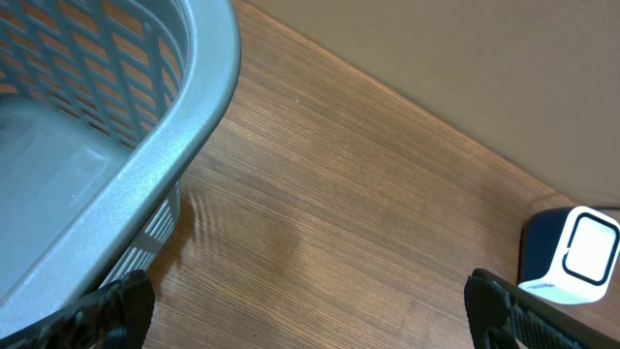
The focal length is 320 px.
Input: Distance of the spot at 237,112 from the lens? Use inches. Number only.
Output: 16.6
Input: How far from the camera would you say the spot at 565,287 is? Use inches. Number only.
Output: 15.7
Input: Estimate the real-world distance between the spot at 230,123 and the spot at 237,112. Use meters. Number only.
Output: 0.019
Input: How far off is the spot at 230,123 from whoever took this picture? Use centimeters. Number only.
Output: 41.5
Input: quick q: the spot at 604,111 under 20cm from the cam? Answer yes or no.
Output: no
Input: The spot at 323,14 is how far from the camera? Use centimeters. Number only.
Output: 44.2
